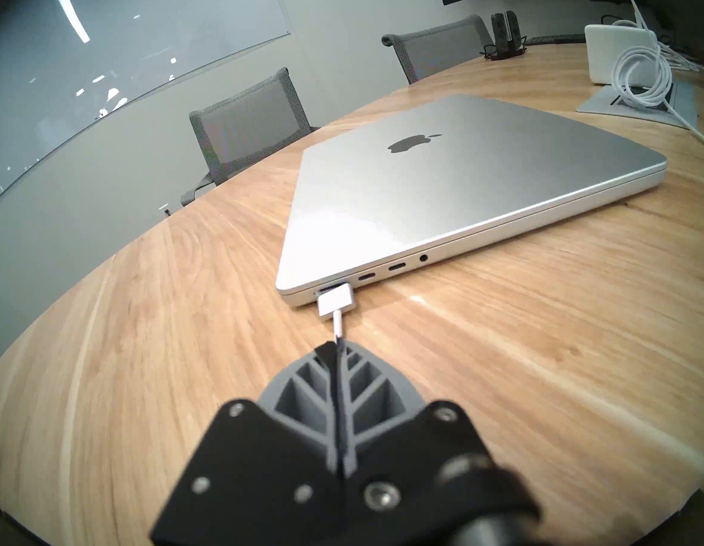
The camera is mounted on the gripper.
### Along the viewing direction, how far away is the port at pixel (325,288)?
Maybe 14.9 cm.

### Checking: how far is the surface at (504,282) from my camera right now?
Looks like 12.1 cm.

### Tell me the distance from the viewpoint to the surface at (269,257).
21.3 cm.

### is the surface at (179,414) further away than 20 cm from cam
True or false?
false

